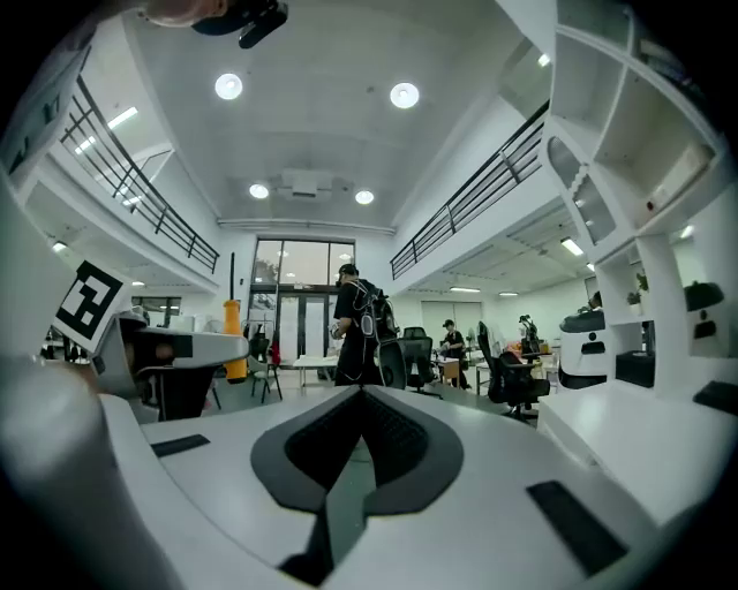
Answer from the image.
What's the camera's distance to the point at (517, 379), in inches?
45.4
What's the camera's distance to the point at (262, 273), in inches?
200.0
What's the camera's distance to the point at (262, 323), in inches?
182.3
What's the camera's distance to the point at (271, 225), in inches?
199.0
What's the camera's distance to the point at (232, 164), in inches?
126.9
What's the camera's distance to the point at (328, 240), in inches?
226.6
